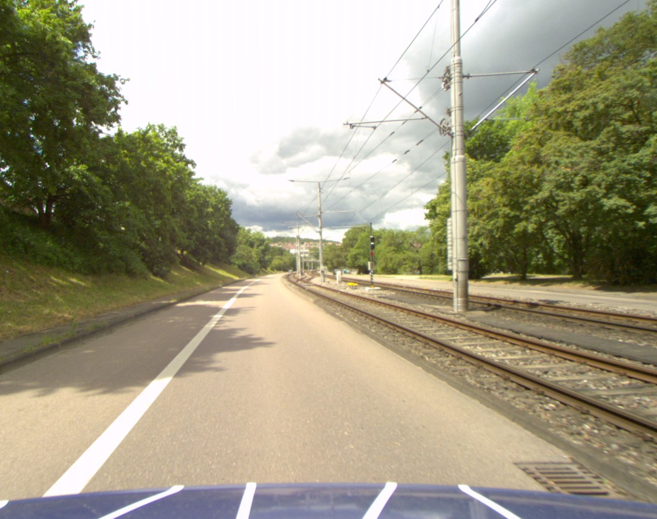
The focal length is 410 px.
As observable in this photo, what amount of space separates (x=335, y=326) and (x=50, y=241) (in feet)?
49.0

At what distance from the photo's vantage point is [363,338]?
979 centimetres

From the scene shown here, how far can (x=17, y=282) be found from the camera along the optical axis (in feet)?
43.5

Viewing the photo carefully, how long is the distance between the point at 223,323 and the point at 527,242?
2099 cm

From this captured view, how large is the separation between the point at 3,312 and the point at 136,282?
14.7 m

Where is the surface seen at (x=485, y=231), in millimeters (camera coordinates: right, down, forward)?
(10123, -1835, 30779)

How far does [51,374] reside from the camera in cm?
633

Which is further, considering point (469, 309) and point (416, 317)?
point (469, 309)

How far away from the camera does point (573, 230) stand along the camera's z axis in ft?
76.3

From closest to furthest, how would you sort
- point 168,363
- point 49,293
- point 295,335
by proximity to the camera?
point 168,363, point 295,335, point 49,293

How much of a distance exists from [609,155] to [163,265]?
93.6ft

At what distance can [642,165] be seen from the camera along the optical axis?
18.8 meters

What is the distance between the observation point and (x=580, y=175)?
21.9 m

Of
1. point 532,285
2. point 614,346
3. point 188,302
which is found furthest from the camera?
point 532,285

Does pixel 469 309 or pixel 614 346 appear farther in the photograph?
pixel 469 309

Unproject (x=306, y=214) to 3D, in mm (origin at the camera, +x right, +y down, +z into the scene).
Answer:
(-2741, -4746, 43961)

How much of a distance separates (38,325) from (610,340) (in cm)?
1357

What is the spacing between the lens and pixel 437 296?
22.2 meters

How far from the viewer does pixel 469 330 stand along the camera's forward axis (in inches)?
401

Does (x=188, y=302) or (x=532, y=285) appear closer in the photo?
(x=188, y=302)

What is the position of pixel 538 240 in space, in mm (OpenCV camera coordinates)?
(12052, -1079, 27755)

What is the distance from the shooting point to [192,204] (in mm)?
48243

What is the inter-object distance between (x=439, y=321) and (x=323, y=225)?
33.5 m
